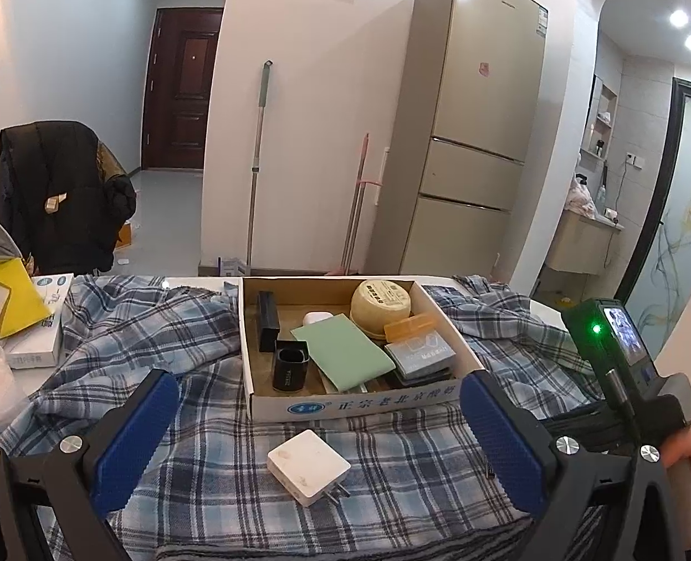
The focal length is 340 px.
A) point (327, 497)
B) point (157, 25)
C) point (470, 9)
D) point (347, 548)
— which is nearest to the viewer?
point (347, 548)

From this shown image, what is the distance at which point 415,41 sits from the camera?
1.344 metres

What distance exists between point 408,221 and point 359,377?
4.124 ft

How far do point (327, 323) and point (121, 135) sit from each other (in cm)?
379.7

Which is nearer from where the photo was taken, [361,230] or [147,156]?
[361,230]

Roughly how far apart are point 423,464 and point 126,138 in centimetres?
409.3

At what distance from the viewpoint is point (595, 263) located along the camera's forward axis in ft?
6.441

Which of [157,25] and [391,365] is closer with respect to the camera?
[391,365]

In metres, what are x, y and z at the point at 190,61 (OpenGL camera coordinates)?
(-1.814, 2.652, -3.167)

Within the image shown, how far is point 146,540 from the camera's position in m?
0.142

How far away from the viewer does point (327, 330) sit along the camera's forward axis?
36.6 cm

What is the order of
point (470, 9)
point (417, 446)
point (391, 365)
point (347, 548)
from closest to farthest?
1. point (347, 548)
2. point (417, 446)
3. point (391, 365)
4. point (470, 9)

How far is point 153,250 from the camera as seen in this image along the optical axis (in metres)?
1.963

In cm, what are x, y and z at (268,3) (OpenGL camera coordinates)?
(-34.2, 133.9, -120.7)

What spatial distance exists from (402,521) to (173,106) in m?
4.485

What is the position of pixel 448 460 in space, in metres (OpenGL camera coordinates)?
(0.097, -0.164, -0.271)

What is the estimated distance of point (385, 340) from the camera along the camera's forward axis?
0.397m

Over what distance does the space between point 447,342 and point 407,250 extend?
1.135 m

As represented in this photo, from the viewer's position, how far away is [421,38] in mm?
1283

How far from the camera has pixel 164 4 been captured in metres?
2.675

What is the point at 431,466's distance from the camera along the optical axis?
0.865 feet

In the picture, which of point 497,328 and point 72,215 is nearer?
point 497,328

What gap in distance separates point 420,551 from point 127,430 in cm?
21.8
